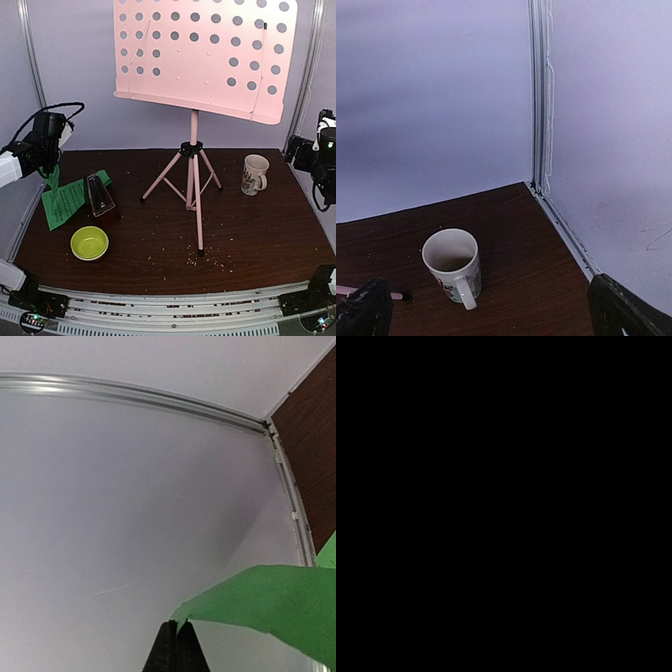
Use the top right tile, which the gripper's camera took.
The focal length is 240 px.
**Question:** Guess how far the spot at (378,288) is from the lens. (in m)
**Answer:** about 0.079 metres

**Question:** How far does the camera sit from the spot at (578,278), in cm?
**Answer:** about 44.2 centimetres

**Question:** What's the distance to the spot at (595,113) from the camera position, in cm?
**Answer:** about 41.6 centimetres

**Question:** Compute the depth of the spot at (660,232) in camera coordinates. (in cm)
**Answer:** about 30.6 centimetres

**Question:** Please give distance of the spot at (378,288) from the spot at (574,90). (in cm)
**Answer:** about 47.7 centimetres

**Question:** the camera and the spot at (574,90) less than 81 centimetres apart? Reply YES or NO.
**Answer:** YES

